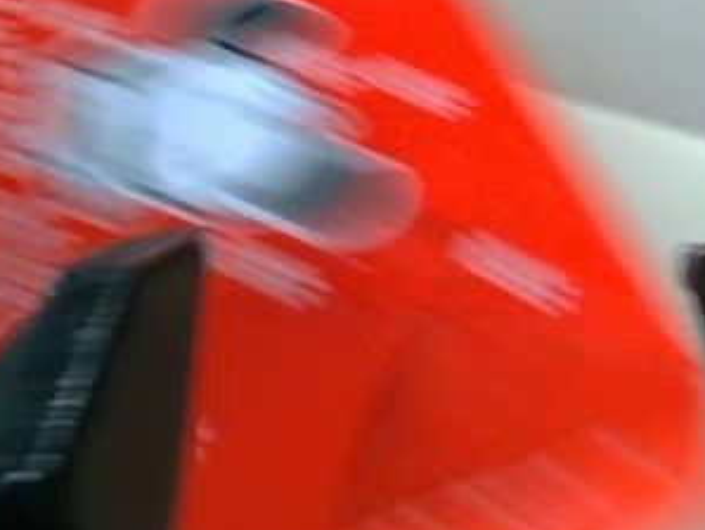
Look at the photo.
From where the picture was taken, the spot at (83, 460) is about 65 mm away.
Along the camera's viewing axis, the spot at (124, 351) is 73 mm out.
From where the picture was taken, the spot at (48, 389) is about 68 mm away.
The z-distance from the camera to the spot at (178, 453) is 88 mm.
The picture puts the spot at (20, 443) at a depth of 64 mm.
